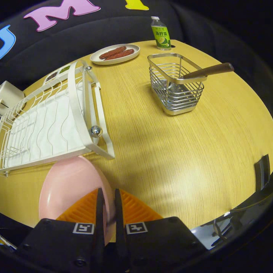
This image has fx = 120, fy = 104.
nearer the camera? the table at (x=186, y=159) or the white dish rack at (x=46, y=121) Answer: table
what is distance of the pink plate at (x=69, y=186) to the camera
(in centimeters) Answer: 17.5
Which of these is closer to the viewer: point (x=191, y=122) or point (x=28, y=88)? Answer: point (x=191, y=122)
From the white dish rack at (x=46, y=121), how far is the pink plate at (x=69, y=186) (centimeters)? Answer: 21.8
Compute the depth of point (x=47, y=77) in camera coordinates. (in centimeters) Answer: 40.5
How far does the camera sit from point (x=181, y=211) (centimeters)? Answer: 14.7
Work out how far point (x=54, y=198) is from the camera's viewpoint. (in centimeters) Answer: 16.5
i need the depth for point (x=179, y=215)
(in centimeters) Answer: 14.3
